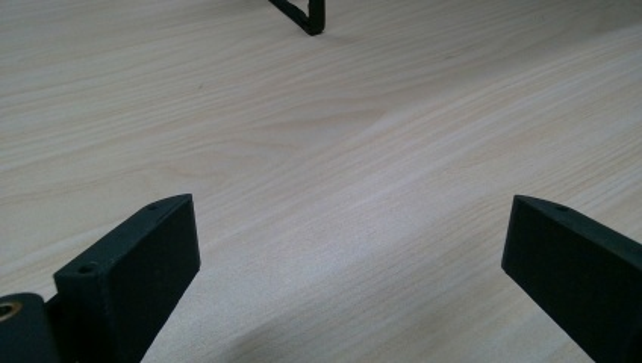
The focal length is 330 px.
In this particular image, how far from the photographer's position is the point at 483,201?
0.572ft

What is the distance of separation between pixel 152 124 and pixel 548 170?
248 mm

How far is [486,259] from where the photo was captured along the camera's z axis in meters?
0.152

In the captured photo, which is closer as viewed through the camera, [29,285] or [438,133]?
[29,285]

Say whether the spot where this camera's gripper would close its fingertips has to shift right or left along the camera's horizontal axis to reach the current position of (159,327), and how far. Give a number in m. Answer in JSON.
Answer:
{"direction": "left", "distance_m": 0.048}

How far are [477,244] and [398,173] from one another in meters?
0.056

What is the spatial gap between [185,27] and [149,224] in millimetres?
295

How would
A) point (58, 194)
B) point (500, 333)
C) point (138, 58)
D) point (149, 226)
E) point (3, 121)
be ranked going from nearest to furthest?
point (149, 226), point (500, 333), point (58, 194), point (3, 121), point (138, 58)

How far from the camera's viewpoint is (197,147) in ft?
0.667

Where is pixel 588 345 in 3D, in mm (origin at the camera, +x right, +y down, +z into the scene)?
(57, 35, 69)

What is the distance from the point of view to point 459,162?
193mm

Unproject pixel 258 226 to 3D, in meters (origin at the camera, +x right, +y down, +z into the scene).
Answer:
(-0.032, 0.022, 0.165)

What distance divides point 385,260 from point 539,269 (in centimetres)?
7.6

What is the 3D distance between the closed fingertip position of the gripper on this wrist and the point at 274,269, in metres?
0.057

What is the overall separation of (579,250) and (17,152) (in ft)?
0.911

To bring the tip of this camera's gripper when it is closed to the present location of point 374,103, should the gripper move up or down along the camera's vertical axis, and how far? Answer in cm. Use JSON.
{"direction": "up", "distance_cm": 6.2}

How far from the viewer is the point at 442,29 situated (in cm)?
30.6

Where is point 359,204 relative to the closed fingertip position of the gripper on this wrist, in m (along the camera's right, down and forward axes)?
(0.011, 0.005, 0.060)

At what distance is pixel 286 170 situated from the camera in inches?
7.51

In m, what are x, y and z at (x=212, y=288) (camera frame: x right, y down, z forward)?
(-0.048, 0.047, 0.144)

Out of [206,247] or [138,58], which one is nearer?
[206,247]

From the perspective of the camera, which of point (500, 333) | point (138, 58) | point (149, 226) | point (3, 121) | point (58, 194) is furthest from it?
point (138, 58)

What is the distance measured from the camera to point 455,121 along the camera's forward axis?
218 mm

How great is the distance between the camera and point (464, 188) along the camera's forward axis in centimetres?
18.1

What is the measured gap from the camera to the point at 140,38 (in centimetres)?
29.8

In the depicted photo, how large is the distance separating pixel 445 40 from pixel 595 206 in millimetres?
185

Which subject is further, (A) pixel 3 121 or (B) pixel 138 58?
(B) pixel 138 58
